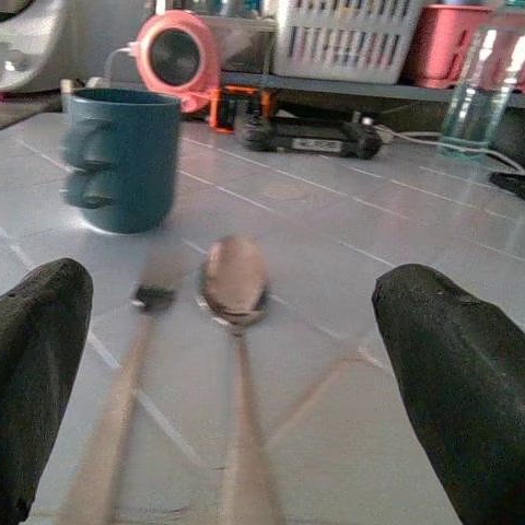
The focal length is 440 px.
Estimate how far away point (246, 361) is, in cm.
19.7
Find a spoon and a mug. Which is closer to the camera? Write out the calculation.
Spoon: at (233, 286), depth ~ 23.1 cm
Mug: at (119, 159), depth ~ 27.2 cm
Compare the depths: 23.1 < 27.2
Closer to the camera: spoon
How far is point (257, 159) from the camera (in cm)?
54.3
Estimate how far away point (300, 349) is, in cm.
20.9
